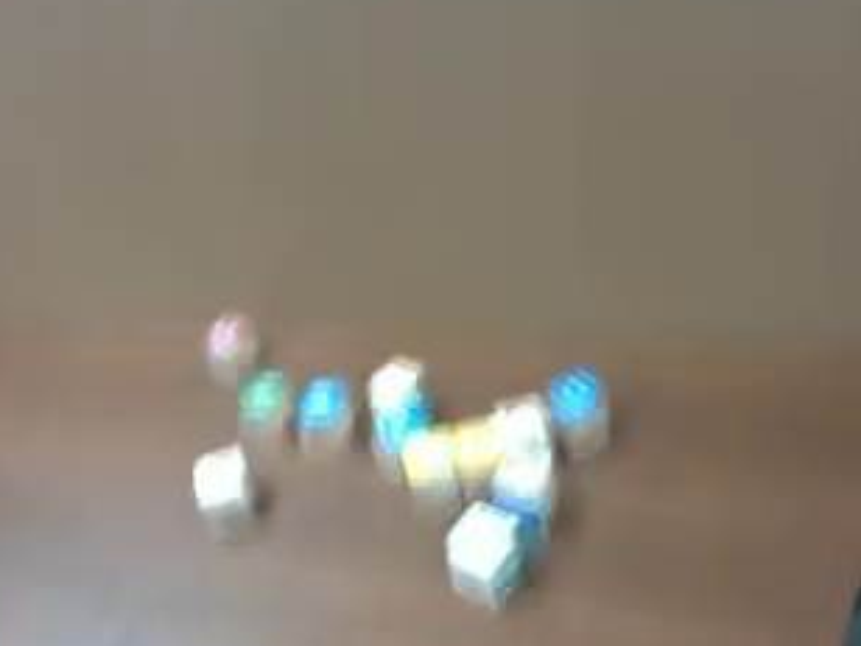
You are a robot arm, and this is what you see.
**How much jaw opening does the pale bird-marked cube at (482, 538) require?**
4.0 cm.

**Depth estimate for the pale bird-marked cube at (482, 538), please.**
50.0 cm.

